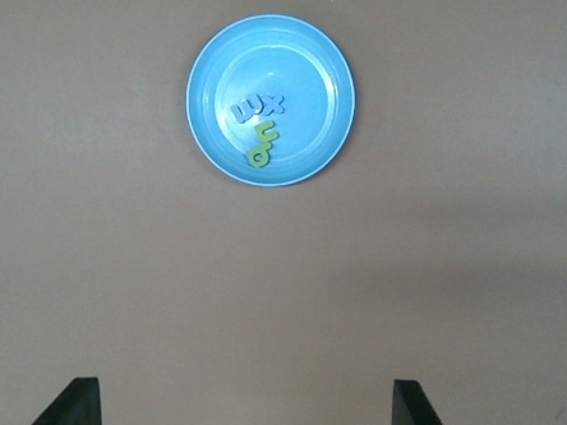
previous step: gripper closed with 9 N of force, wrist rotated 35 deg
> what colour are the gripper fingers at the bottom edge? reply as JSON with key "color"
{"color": "black"}
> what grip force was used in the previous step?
The gripper closed with 9 N of force.
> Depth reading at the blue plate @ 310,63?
59.2cm.
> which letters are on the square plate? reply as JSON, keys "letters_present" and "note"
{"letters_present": true, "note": "the plate is round, not square; the foam-like letters on it include an x"}
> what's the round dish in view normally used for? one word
Eating
